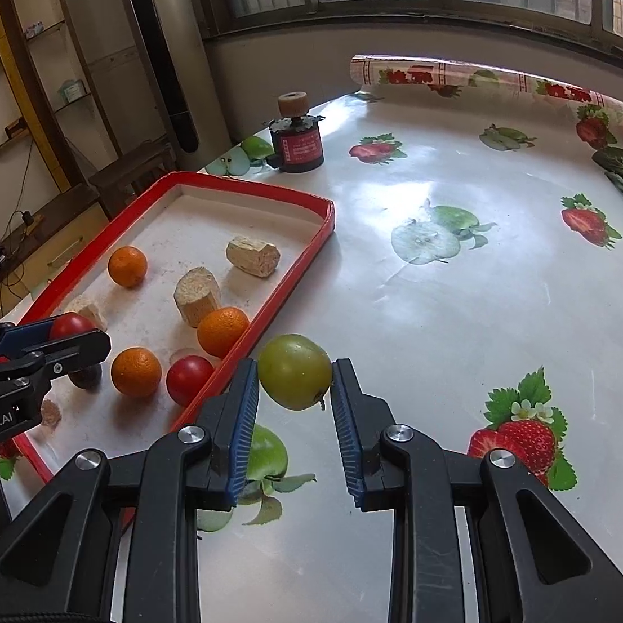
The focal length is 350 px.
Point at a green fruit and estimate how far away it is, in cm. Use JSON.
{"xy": [293, 368], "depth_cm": 11.3}
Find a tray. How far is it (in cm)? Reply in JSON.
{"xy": [184, 223], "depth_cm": 34.3}
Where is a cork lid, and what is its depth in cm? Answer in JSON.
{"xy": [293, 103], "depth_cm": 34.3}
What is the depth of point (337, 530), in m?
0.141
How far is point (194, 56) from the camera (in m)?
1.573
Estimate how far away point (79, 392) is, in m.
0.221
